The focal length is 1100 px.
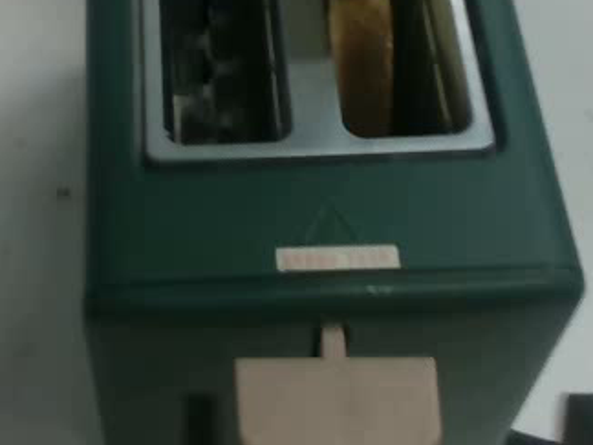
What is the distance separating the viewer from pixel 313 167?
0.293 meters

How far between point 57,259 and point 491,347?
0.724 ft

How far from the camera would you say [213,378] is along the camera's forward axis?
306 mm

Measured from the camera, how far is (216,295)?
276 mm

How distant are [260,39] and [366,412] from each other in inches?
5.56

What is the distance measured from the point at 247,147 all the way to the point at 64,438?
0.177 meters

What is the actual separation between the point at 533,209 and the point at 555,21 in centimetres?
27.9

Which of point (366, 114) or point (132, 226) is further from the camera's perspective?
point (366, 114)

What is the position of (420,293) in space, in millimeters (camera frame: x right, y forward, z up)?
(31, 280, -18)

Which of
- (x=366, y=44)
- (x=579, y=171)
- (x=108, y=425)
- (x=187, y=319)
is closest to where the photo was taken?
(x=187, y=319)

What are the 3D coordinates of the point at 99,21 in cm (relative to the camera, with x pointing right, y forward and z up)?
(-5.7, 32.0, 5.9)

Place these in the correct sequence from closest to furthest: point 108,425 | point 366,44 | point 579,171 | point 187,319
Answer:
point 187,319 < point 366,44 < point 108,425 < point 579,171

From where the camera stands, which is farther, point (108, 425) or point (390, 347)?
point (108, 425)

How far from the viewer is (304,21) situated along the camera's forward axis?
0.322 meters

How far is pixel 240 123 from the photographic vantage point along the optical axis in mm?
399

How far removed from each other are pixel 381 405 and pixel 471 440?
0.101m

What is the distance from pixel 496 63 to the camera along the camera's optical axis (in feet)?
1.038

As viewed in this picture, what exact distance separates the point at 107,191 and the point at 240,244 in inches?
1.52

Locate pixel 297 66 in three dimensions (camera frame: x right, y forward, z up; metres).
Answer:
(0.000, 0.312, 0.044)

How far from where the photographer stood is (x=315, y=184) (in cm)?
29.0

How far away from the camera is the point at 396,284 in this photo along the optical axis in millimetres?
279

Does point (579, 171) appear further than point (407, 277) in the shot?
Yes

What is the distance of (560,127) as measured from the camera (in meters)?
0.512
